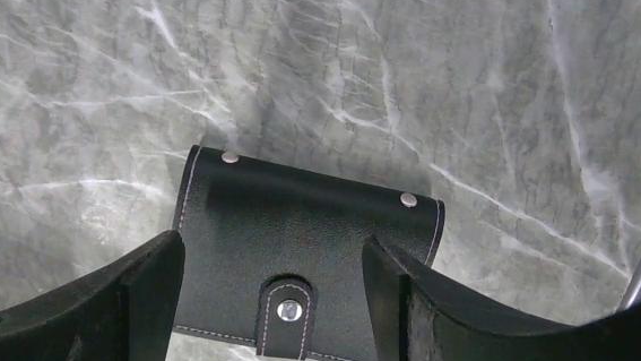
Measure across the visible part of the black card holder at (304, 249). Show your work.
Actual size ≈ 8.0 cm
Opposite edges: (278, 356), (319, 174)
Apparent size = √((319 - 278)² + (356 - 174)²) = 187 px
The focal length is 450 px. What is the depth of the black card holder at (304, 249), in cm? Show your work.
Depth = focal length · actual size / apparent size = 450 · 8.0 / 187 = 19.3 cm
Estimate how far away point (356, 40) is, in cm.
17.3
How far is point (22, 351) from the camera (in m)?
0.061
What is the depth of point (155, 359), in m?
0.119
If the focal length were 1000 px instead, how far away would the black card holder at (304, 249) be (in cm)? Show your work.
Depth = focal length · actual size / apparent size = 1000 · 8.0 / 187 = 42.8 cm
